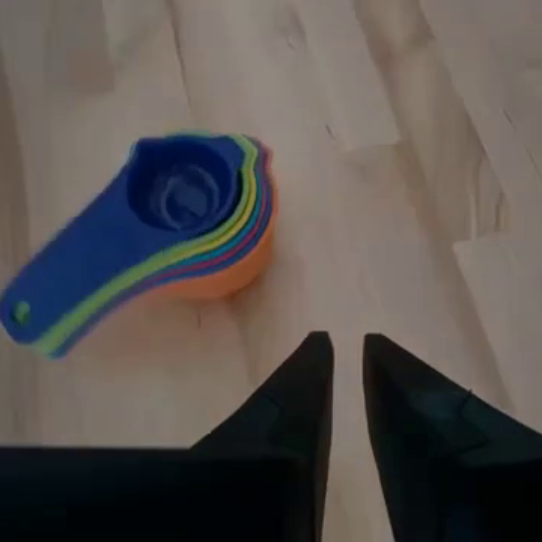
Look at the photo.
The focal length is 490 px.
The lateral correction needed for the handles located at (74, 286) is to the left.
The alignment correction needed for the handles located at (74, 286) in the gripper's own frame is 11.5 cm left and 2.3 cm down.
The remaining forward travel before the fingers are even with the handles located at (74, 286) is 10.4 cm.
